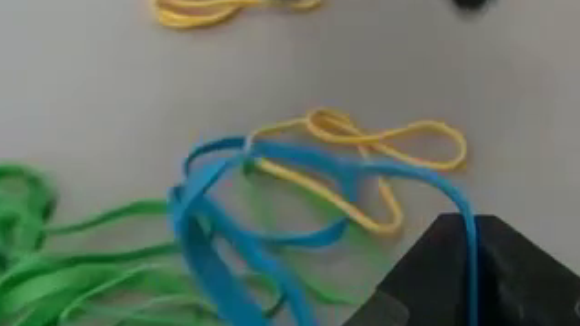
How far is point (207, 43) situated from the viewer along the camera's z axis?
0.284m

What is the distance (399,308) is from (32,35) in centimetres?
25.4

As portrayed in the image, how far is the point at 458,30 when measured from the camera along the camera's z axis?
0.305 m

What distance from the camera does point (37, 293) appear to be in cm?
19.4

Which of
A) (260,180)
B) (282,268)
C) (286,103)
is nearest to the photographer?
(282,268)

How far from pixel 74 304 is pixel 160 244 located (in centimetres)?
3.3

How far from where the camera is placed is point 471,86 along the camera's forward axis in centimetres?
27.7

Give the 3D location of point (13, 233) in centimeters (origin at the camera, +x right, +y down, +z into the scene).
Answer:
(-8.7, 2.3, 21.5)

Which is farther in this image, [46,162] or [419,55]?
[419,55]

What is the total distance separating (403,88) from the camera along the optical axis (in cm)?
27.4

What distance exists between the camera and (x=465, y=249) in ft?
0.283

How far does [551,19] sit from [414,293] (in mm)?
297

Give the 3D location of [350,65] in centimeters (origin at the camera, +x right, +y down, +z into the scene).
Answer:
(2.9, -4.7, 28.1)

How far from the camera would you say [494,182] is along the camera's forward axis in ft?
0.792

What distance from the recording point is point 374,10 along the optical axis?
30.9 centimetres

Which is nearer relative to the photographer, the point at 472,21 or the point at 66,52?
the point at 66,52

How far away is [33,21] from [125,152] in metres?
0.089

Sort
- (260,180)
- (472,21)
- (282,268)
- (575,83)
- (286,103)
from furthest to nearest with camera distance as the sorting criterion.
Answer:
1. (472,21)
2. (575,83)
3. (286,103)
4. (260,180)
5. (282,268)

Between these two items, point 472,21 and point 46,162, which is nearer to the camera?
point 46,162

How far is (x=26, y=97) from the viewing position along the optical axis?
25.7 cm

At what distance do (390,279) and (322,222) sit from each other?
0.482 ft

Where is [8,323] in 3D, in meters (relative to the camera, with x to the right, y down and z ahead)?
(-0.079, 0.046, 0.193)
